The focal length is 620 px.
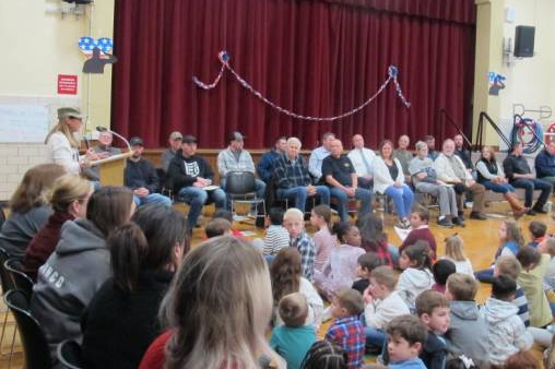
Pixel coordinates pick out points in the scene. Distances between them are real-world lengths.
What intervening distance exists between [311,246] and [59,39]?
4931mm

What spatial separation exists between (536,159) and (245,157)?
196 inches

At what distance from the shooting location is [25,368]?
230cm

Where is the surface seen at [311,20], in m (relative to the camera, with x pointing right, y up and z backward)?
(0.56, 2.67, -10.01)

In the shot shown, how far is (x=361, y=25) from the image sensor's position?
413 inches

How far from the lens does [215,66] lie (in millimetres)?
9209

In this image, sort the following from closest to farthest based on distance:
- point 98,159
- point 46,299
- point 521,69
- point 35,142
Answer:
point 46,299, point 98,159, point 35,142, point 521,69

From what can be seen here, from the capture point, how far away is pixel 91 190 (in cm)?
297

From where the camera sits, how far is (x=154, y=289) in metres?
1.80

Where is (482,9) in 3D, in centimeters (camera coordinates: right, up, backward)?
(383, 328, -1142)

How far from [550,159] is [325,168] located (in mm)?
4307

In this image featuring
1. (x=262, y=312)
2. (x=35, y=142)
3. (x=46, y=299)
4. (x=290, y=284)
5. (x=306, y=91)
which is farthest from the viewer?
(x=306, y=91)

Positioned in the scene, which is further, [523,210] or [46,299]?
[523,210]

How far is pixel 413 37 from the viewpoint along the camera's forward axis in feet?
36.1

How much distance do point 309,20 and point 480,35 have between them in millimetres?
3615

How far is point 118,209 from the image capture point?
2.48 meters

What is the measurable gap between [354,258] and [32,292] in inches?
93.6

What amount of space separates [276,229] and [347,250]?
0.59m

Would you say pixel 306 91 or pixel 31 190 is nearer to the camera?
pixel 31 190

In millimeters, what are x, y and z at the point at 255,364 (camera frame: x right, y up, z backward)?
(-44, -356, -1241)

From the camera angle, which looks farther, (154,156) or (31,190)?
(154,156)

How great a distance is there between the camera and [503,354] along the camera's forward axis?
341cm

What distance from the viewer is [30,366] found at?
2239 millimetres
